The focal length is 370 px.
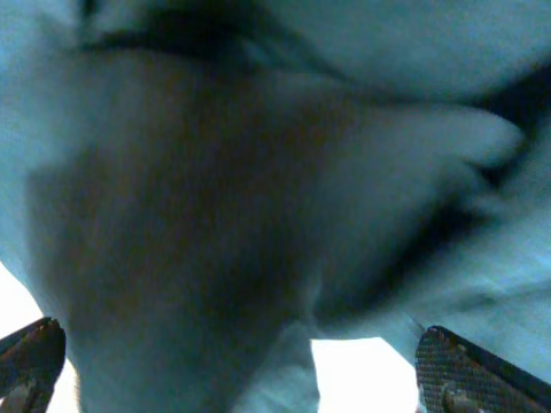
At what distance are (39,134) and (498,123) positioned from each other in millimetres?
232

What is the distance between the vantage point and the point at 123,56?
179 millimetres

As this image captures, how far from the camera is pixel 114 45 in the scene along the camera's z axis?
179 millimetres

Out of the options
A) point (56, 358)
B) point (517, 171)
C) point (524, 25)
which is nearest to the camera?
point (56, 358)

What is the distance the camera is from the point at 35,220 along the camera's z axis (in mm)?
214

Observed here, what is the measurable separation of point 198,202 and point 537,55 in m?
0.16

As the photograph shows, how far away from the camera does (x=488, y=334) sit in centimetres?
22.1

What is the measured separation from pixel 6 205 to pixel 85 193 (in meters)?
0.06

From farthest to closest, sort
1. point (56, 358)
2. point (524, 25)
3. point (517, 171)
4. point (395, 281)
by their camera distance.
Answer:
point (395, 281) → point (517, 171) → point (524, 25) → point (56, 358)

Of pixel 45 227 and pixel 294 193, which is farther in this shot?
pixel 45 227

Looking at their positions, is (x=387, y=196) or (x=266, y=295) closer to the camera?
(x=387, y=196)

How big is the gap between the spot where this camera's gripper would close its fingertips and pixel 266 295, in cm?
11.6

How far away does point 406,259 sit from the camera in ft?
0.66

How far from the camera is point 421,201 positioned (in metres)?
0.19

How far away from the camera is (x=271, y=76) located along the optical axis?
0.577 ft

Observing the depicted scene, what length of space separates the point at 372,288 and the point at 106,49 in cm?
18.7

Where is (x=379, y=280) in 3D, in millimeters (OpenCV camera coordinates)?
(55, 40, 206)

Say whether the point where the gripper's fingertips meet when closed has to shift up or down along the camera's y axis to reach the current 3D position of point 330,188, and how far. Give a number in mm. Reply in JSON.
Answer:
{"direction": "up", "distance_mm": 43}

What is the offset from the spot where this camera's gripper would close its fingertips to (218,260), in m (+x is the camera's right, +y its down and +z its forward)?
(-0.022, -0.005, 0.104)

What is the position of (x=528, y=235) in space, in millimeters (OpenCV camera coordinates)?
(120, 14, 186)

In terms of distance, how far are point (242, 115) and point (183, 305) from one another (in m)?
0.11

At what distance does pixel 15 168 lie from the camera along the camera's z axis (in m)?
0.21

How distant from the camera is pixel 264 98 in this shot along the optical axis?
0.18m

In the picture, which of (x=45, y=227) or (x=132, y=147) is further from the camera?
(x=45, y=227)

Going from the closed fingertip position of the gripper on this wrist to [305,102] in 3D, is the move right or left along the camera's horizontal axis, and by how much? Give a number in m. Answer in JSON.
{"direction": "right", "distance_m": 0.023}

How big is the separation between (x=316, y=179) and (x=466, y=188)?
72mm

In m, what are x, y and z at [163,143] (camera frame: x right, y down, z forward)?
(-0.057, -0.032, 0.187)
